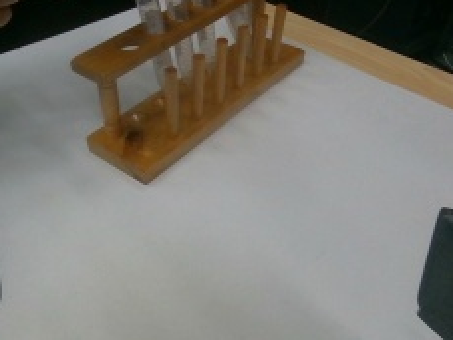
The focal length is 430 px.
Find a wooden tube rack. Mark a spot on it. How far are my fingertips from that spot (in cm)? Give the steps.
Where the fingertips would meet: pixel (198, 223), depth ≈ 11.2 cm
Wooden tube rack: pixel (148, 134), depth ≈ 35.5 cm
Ahead = object depth − fingertip depth = 35.5 − 11.2 = 24.3 cm
Right of the fingertips ≈ -2.2 cm
Down from the fingertips ≈ -5.9 cm
Total distance = √(ahead² + right² + down²) = √(24.3² + (-2.2)² + (-5.9)²) = 25.1 cm
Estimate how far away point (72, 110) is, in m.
0.415
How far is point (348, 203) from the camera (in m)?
0.309
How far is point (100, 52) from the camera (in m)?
0.311
